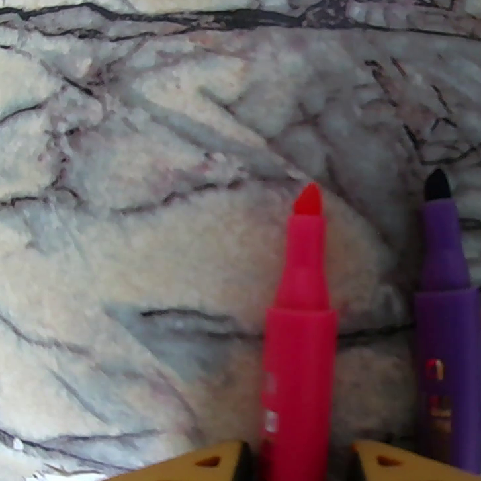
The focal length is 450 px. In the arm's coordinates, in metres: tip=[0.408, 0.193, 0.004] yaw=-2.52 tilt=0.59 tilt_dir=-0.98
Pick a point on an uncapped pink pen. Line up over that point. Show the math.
Uncapped pink pen: pixel (301, 311)
Going straight down, the gripper lands at: (311, 425)
Offset right in the picture ≈ -0.002 m
Offset up in the picture ≈ 0.028 m
Picture right, in the arm's axes = (cos(yaw), sin(yaw)) = (cos(-2.52), sin(-2.52)) = (-0.813, -0.582)
Picture up, in the arm's axes = (-sin(yaw), cos(yaw)) = (0.582, -0.813)
Move = offset right × picture right + offset up × picture up = -0.002 × (-0.813, -0.582) + 0.028 × (0.582, -0.813) = (0.018, -0.022) m
Goal = tip + move = (0.408, 0.193) + (0.018, -0.022) = (0.426, 0.171) m
Length of the move = √(0.018² + (-0.022)²) = 0.028 m
Lined up before moving (within 0.02 m)? 0.028 ≥ 0.02, so no
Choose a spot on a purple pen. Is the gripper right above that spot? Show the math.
Purple pen: pixel (447, 311)
Going straight down, the gripper lands at: (311, 425)
Offset right in the picture ≈ 0.028 m
Offset up in the picture ≈ 0.025 m
Picture right, in the arm's axes = (cos(yaw), sin(yaw)) = (cos(-2.52), sin(-2.52)) = (-0.813, -0.582)
Picture up, in the arm's axes = (-sin(yaw), cos(yaw)) = (0.582, -0.813)
Move = offset right × picture right + offset up × picture up = 0.028 × (-0.813, -0.582) + 0.025 × (0.582, -0.813) = (-0.008, -0.037) m
Goal = tip + move = (0.408, 0.193) + (-0.008, -0.037) = (0.400, 0.156) m
Length of the move = √((-0.008)² + (-0.037)²) = 0.038 m
Lined up (within 0.02 m)? 0.038 ≥ 0.02, so no
